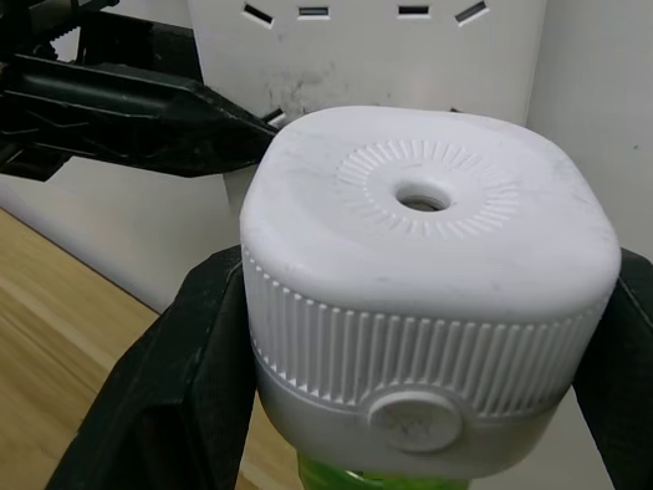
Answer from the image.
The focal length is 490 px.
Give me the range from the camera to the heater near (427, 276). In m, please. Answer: 0.061 meters
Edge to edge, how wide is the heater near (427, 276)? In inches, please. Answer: 2.0 inches
